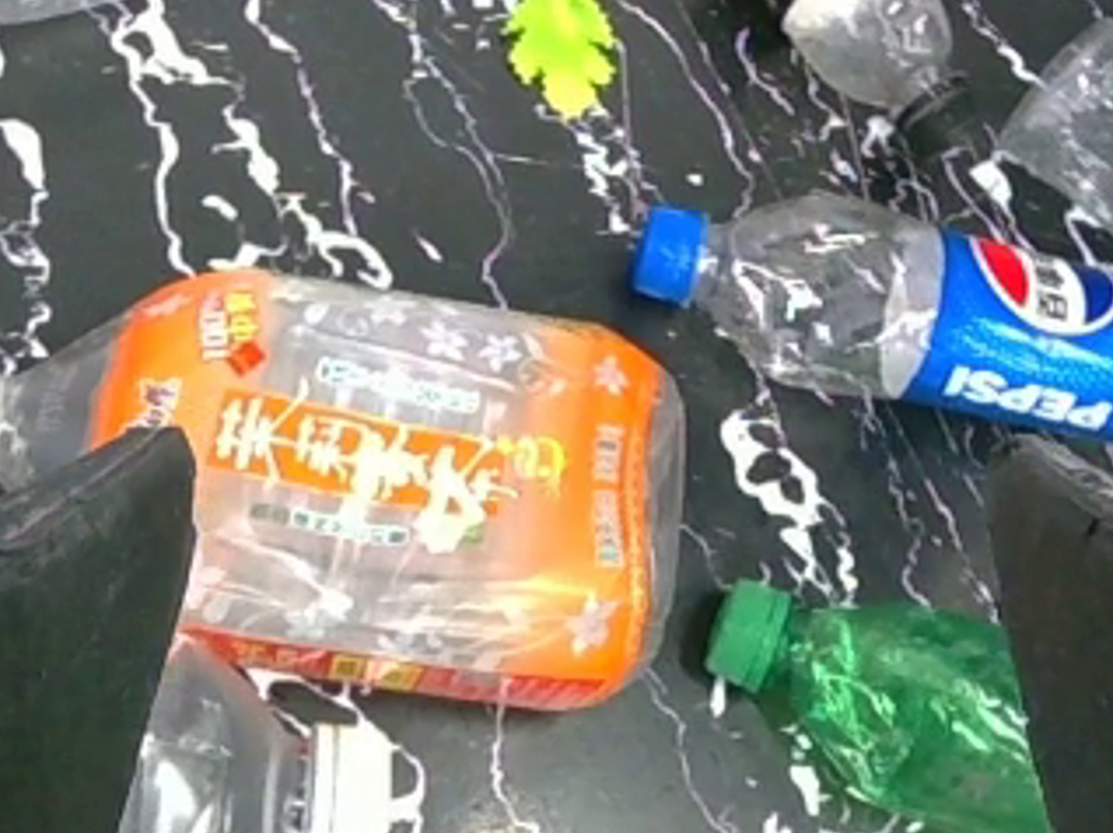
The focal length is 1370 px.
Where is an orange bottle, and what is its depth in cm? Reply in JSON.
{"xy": [435, 481], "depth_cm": 34.2}
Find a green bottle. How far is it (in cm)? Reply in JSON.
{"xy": [901, 694], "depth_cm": 38.0}
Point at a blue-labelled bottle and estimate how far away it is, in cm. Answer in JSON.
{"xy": [848, 299], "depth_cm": 43.5}
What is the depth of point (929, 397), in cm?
44.6
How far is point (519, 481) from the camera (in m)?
0.348
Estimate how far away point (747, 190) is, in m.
0.498
